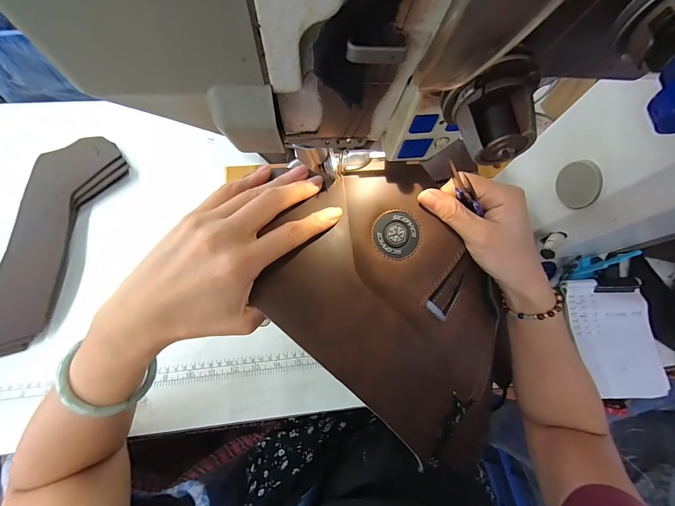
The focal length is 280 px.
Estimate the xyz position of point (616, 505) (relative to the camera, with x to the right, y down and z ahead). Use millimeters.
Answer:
(208, 188, 212)

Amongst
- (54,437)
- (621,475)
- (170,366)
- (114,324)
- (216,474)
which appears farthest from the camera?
(216,474)

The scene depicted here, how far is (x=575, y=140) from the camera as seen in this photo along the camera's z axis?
0.941 ft

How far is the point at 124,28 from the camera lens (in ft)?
0.317

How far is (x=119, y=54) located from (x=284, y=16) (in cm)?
6.5

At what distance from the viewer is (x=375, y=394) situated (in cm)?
19.4

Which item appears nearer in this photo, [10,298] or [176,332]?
[176,332]

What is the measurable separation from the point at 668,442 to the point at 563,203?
0.541 meters

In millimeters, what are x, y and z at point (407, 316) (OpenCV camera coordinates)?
(55, 50, 222)

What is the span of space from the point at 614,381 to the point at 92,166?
2.497 feet

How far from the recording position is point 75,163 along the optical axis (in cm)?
41.8

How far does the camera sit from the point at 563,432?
285mm

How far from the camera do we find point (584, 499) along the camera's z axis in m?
0.219

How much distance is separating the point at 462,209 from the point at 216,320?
0.632 ft

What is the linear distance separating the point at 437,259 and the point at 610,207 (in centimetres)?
18.8

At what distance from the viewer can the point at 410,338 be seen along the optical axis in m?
0.221

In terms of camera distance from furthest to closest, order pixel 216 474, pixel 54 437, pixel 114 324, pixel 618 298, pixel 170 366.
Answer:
1. pixel 216 474
2. pixel 618 298
3. pixel 170 366
4. pixel 54 437
5. pixel 114 324

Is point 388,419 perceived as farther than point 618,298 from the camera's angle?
No

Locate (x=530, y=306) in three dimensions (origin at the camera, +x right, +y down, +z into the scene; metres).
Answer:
(0.169, 0.047, 0.250)

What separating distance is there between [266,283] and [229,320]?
0.105 ft

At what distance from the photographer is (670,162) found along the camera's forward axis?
0.220m

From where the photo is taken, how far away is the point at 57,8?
0.081m
